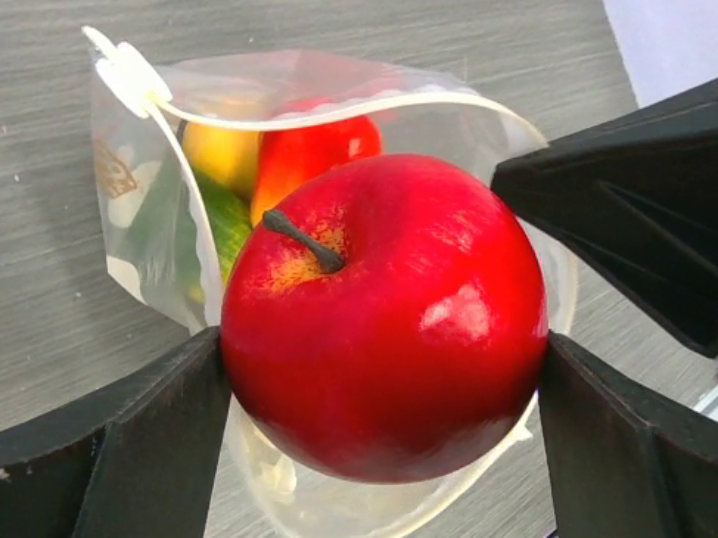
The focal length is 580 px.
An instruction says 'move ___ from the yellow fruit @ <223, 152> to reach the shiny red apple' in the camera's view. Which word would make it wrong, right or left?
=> Left
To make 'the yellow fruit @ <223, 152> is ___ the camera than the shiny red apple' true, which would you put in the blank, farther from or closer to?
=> Farther from
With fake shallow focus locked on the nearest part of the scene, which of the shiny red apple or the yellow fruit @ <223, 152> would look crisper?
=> The shiny red apple
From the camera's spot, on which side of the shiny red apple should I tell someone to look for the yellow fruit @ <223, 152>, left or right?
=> Left
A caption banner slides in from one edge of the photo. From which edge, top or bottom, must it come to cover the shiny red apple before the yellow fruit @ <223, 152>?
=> Bottom
